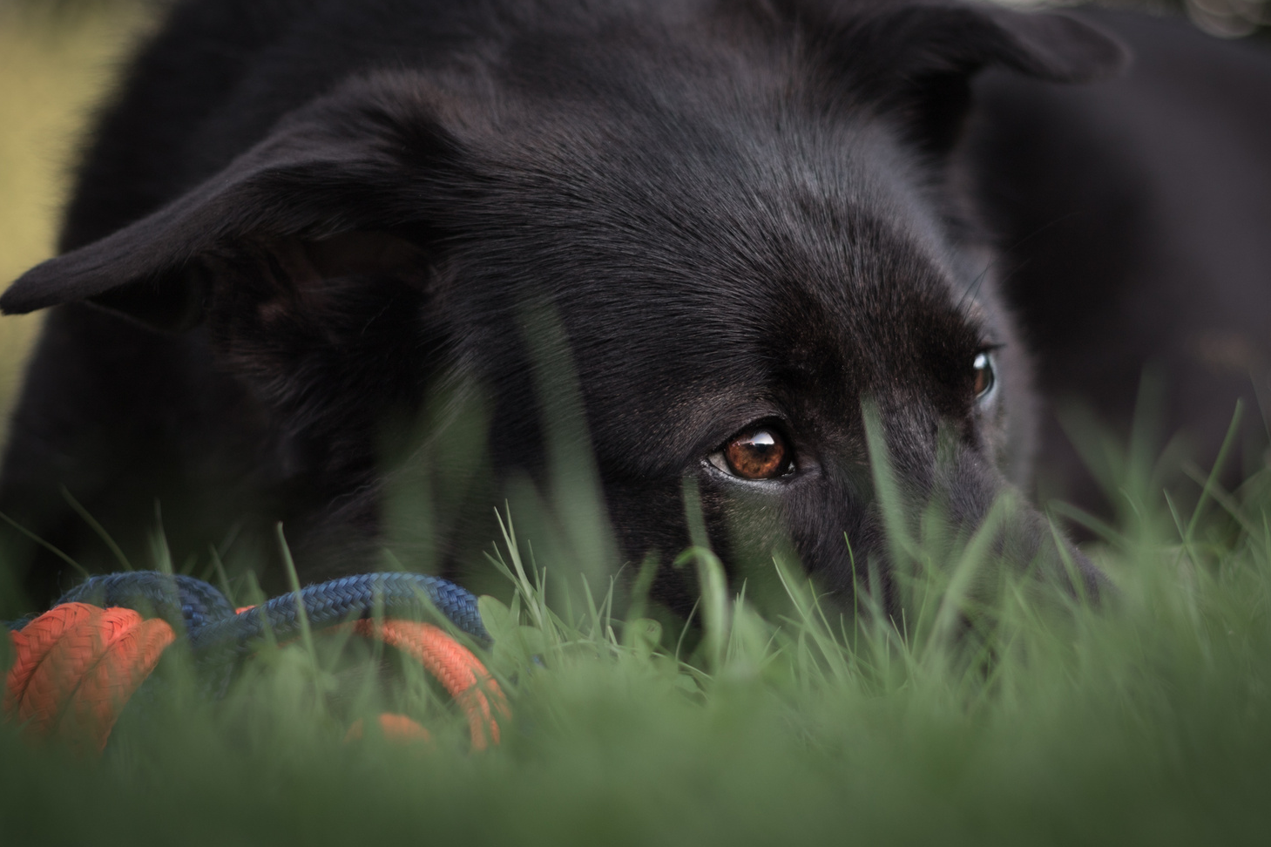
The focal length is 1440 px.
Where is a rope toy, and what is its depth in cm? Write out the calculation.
Location: (219, 635)
Edges: (16, 653), (486, 632)
Apparent span = √((486 - 16)² + (653 - 632)²) = 470 px
Actual span ≈ 12.0 cm
Depth = focal length × actual span / apparent span = 1440 × 12.0 / 470 = 36.8 cm
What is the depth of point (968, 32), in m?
0.515
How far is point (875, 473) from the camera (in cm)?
41.8
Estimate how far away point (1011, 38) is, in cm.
50.6
